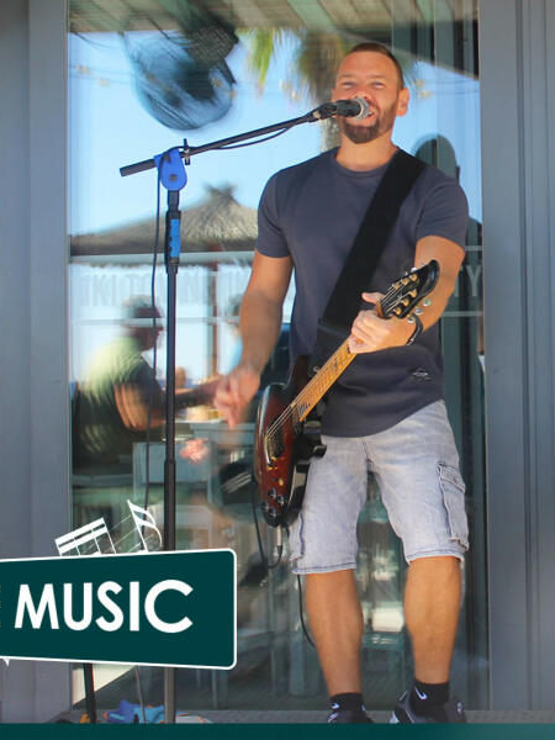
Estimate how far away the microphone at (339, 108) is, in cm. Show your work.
Edge pixels: (311, 111), (369, 108)
Physical size parallel to the image plane: about 16.0 cm
Size in the image = sqrt((369 - 311)^2 + (111 - 108)^2) = 58 px
Focal length: about 1030 px
Depth = focal length * physical size / size in the image = 1030 * 16.0 / 58 = 284.1 cm
